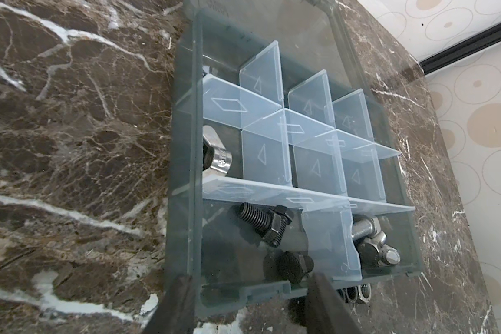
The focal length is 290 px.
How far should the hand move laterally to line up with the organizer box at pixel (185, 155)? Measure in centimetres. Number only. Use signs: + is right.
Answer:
-4.1
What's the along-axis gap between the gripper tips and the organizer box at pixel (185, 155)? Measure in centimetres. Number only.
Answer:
10.3
